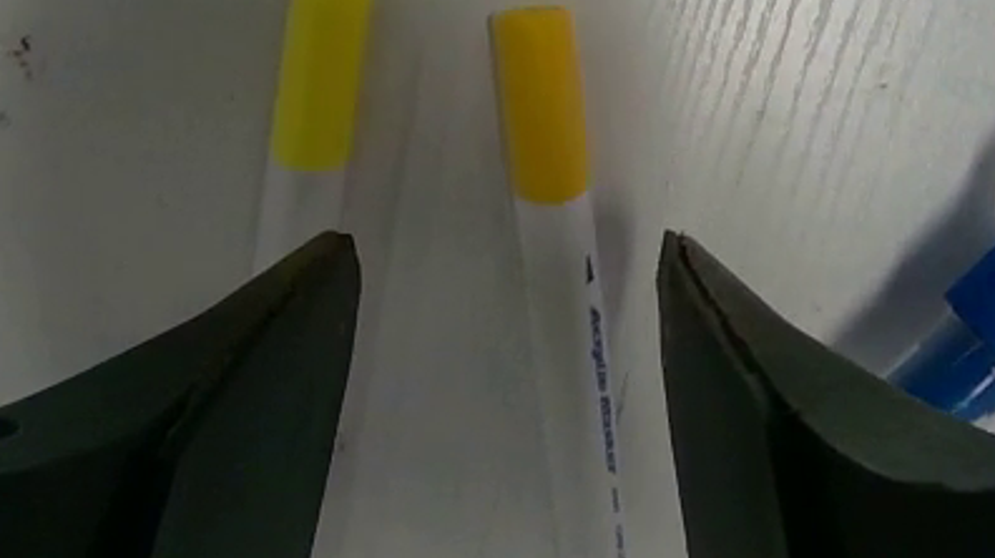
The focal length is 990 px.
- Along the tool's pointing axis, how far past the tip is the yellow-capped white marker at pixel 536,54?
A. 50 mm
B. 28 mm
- B.
